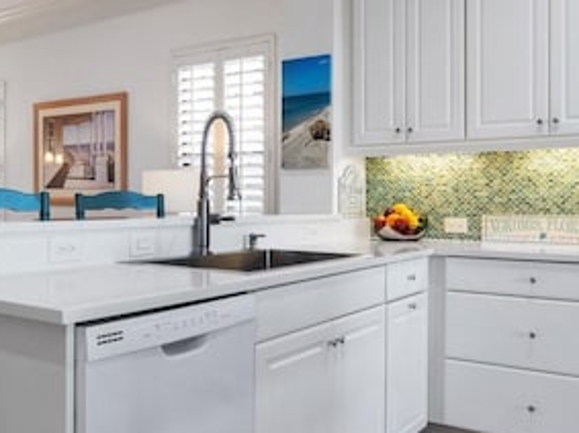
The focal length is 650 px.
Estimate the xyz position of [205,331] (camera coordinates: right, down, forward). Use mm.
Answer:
(-214, 289, 1636)

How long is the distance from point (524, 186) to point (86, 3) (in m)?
3.80

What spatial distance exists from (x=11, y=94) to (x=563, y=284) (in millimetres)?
5044

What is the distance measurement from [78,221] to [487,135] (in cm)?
209

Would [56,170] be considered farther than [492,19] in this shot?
Yes

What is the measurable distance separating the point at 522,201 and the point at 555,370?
100 cm

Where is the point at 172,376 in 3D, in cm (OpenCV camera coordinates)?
(-28, 38, 156)

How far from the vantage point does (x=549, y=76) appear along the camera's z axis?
314 centimetres

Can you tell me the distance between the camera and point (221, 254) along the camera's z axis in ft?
8.67

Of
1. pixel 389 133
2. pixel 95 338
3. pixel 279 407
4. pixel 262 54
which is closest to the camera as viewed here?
pixel 95 338

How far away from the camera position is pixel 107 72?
5234 mm

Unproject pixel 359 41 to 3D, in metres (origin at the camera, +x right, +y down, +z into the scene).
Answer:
(0.37, -0.96, 3.61)

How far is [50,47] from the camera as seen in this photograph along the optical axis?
18.4ft

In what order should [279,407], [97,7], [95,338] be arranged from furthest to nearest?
1. [97,7]
2. [279,407]
3. [95,338]

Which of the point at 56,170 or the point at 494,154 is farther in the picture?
the point at 56,170

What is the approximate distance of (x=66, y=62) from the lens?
216 inches

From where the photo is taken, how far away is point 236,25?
4485mm

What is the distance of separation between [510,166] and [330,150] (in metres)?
0.96

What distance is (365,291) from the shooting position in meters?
2.53

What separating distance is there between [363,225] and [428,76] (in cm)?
93

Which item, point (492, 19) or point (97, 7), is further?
point (97, 7)

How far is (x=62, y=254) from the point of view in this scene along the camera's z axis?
6.61 feet

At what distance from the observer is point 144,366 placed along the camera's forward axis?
1.48 meters
